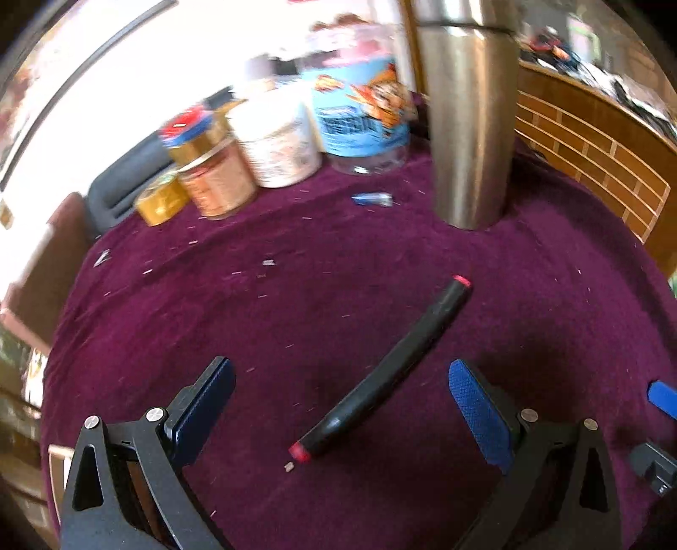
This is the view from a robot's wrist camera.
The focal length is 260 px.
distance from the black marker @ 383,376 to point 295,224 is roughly 6.5 in
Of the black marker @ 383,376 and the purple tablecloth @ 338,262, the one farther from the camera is the purple tablecloth.
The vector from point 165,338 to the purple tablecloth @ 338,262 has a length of 6.9 in.
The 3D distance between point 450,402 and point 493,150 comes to 6.8 in.
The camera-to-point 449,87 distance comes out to 4.7 in.
